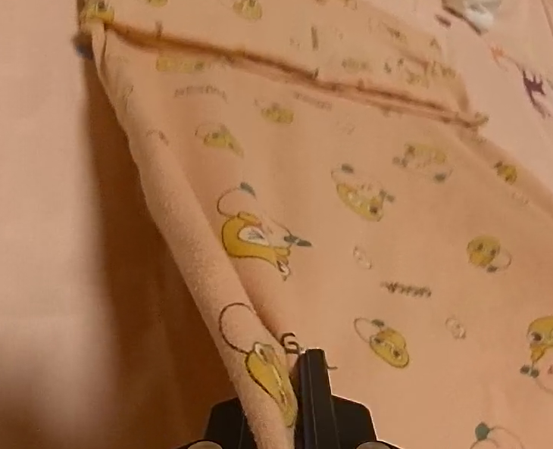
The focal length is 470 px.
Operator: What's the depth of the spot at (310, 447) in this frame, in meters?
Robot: Around 0.08 meters
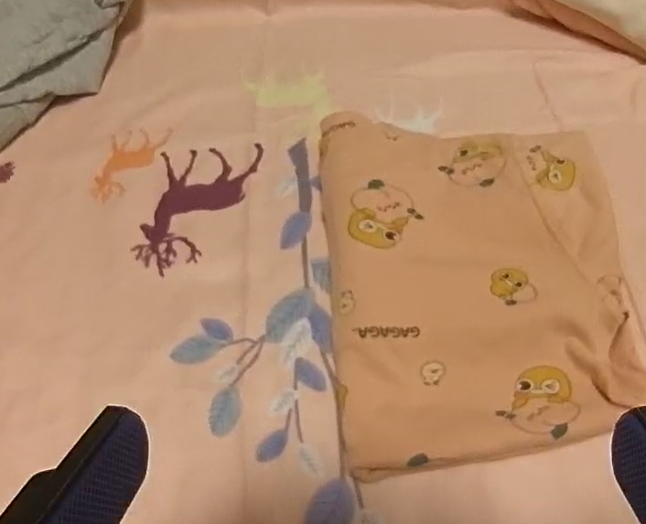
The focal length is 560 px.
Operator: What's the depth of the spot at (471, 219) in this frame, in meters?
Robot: Around 0.34 meters
